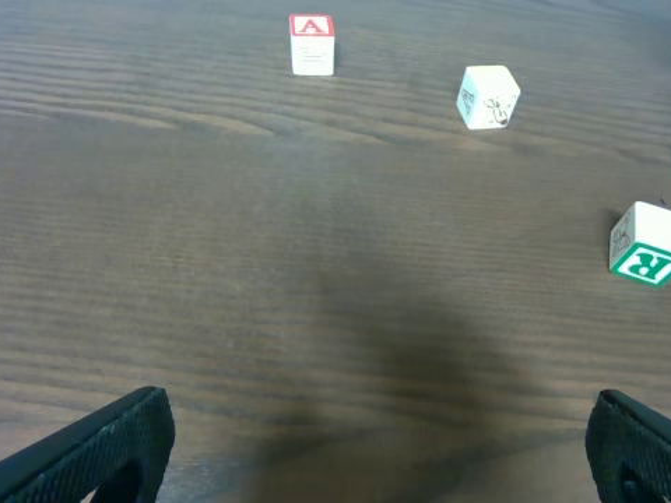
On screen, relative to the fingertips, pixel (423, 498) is lower.
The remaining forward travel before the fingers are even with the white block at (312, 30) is 277 millimeters.
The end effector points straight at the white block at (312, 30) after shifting 44 millimeters to the left and 73 millimeters up.
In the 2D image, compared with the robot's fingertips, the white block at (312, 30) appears higher.
